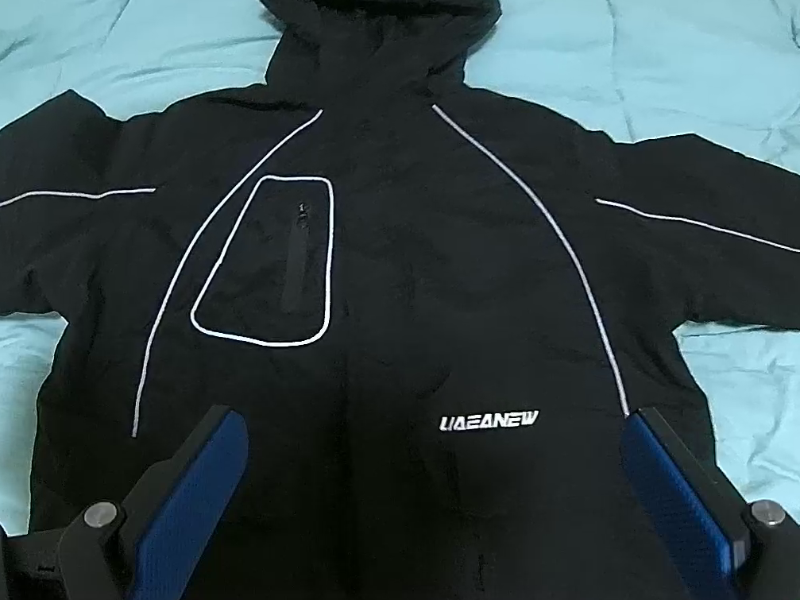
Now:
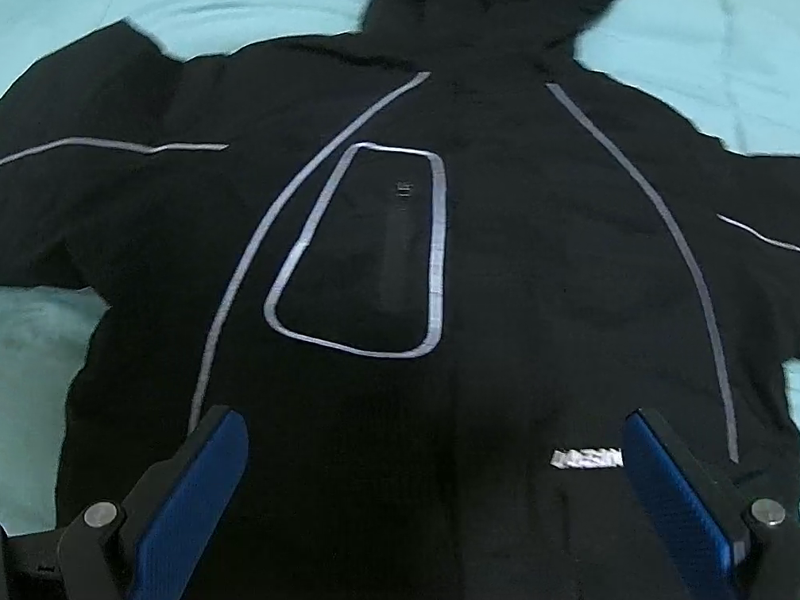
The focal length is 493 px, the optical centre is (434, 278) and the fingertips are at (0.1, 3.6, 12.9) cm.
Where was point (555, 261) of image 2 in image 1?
[434, 257]
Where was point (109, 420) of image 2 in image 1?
[72, 420]
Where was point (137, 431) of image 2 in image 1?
[95, 426]
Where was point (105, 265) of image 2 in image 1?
[64, 292]
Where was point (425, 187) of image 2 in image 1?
[321, 208]
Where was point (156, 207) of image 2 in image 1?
[103, 243]
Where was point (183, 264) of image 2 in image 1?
[126, 286]
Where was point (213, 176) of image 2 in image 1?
[147, 215]
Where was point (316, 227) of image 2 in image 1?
[229, 247]
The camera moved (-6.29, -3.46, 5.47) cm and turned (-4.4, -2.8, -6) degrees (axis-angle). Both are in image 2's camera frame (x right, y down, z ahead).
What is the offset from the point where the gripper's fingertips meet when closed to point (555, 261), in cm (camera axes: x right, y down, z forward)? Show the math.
Same point in image 1: (434, 257)
Lens distortion: small
With the camera's turn undone = (434, 257) rotated by (4.4, 2.8, 6) degrees = (462, 220)
Parallax in x = 462 - 555 = -93 px
Pixels from centre = 462 - 434 = 28 px
Depth = (focal length · move right - pixels from centre · move ahead) / parallax = (493 · (-6.29) - 28 · 5.47) / (-93) = (-3100.97 - 153.16) / (-93) = -3254.13 / (-93) = 35.0 cm
Right of the camera ≈ 8.8 cm
Down from the camera ≈ -1.2 cm
From the fingertips = (right, down, depth) - fingertips = (8.8, -1.2, 35.0) - (0.1, 3.6, 12.9) = (8.7, -4.8, 22.1) cm
Between the fingers? no
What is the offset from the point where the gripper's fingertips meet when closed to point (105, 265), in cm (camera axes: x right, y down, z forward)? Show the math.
Same point in image 1: (64, 292)
Lens distortion: too large to triangulate
Depth by eye ≈ 26.7 cm
Right of the camera ≈ -21.3 cm
Down from the camera ≈ -0.8 cm
From the fingertips = (right, down, depth) - fingertips = (-21.3, -0.8, 26.7) - (0.1, 3.6, 12.9) = (-21.4, -4.4, 13.8) cm
Between the fingers? no
